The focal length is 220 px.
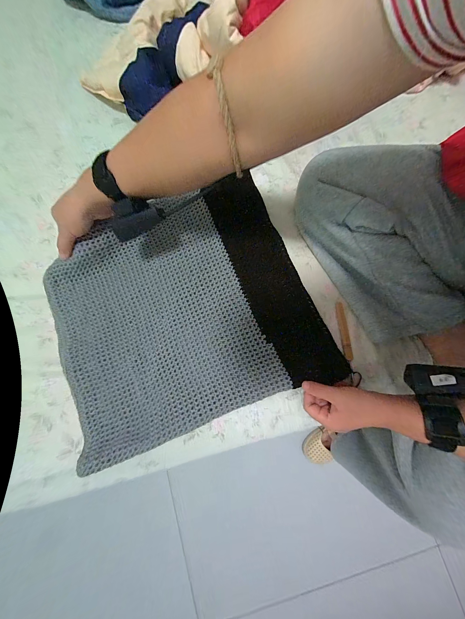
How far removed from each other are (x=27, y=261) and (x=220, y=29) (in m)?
0.467

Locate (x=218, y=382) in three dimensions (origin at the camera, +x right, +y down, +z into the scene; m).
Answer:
(-0.022, 0.111, 0.337)

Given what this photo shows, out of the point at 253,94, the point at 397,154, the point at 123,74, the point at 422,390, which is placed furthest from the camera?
the point at 123,74

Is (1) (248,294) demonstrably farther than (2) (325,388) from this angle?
Yes

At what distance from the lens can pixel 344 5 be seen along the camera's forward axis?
0.466 ft

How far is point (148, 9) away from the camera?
41.0 cm

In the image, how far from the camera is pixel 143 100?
1.414ft

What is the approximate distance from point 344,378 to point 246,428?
0.569ft

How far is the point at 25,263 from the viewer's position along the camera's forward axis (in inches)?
15.18

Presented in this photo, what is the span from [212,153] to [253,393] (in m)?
0.311

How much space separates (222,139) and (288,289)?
0.767 ft

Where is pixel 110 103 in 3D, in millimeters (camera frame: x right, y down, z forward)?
(-240, -408, 437)

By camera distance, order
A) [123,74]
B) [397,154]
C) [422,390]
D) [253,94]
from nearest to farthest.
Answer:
[253,94], [422,390], [397,154], [123,74]

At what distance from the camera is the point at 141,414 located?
0.327 m

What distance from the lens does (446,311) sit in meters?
0.368

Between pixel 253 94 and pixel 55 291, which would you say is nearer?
pixel 253 94

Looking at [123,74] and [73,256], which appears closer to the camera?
[73,256]

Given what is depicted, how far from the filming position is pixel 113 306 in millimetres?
365

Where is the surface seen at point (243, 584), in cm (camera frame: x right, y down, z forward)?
(3.8, 90.9, 73.3)

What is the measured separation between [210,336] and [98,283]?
0.671ft

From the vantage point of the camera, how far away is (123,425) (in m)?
0.319

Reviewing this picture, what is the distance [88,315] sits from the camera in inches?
14.15

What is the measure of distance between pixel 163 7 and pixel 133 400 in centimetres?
70.7
